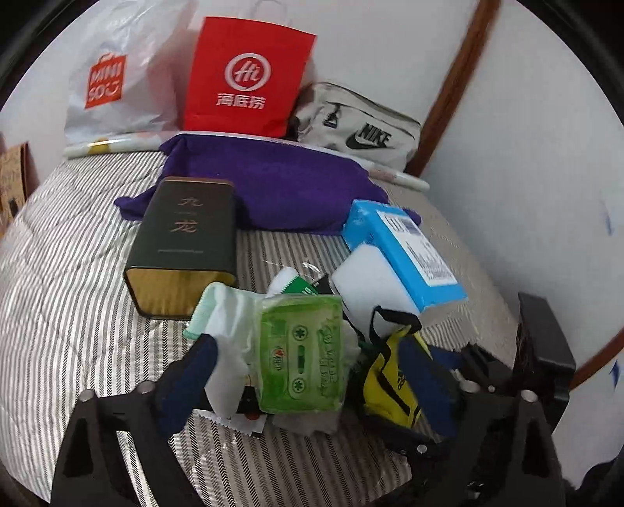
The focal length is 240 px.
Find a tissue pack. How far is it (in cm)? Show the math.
Location: (300, 340)
Endpoints: (257, 355), (343, 352)
Apparent span = √((343 − 257)² + (355 − 352)²) = 86 px
Real span ≈ 5.1 cm
Depth = focal length × real span ÷ apparent span = 240 × 5.1 ÷ 86 = 14.2 cm
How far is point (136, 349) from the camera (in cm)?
14.1
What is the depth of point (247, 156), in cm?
37.4
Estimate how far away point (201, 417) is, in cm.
12.9
